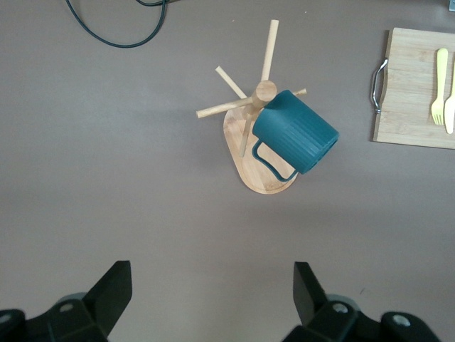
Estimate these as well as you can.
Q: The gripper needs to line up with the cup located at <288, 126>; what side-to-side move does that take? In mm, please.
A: right: 84 mm
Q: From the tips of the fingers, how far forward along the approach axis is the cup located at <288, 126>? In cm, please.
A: 19.3 cm
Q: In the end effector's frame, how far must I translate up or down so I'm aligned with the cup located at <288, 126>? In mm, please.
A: up: 106 mm
